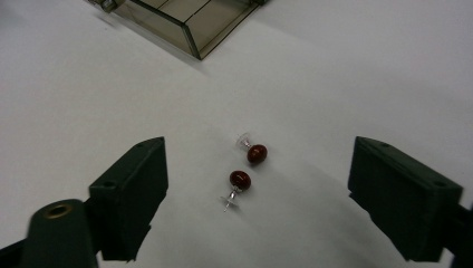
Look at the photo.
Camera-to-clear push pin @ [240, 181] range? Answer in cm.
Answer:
12.0 cm, roughly.
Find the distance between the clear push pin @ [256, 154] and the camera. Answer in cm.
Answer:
Roughly 12.4 cm from the viewpoint.
